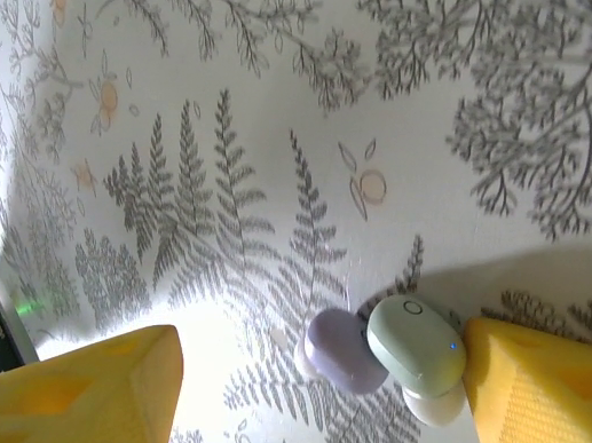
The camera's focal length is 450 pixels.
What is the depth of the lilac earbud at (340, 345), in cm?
10.1
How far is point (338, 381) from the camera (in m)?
0.10
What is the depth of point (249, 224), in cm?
13.4
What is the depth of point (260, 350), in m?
0.14
